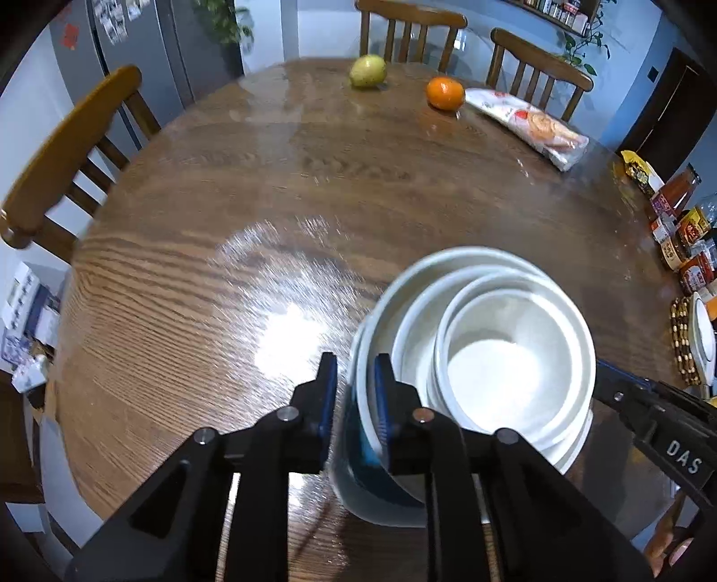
From the viewpoint of this photo, the snack bag at column 529, row 122 is 30.3 cm away.
The surface at column 383, row 362 lies at roughly 10.7 cm from the camera.
The camera is separated from the biggest bowl at column 381, row 323 by 12.4 cm.
Out of the desk at column 313, row 178 and the pear at column 368, row 70, the one further from the camera is the pear.
By my estimate, the surface at column 506, row 415 is 11.5 cm from the camera.
Between the surface at column 404, row 60 and the surface at column 239, row 440, the one that lies farther from the camera is the surface at column 404, row 60.
